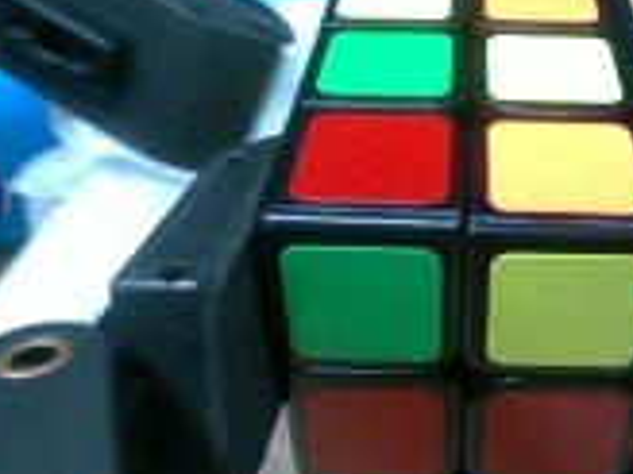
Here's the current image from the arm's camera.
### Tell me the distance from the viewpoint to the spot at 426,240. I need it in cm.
~6.6 cm

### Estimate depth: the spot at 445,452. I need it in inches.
~3.2 in

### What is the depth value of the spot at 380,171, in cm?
~6.9 cm

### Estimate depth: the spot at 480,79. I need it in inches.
~3.1 in

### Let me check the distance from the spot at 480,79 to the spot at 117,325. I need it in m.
~0.040 m

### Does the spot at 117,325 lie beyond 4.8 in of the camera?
No

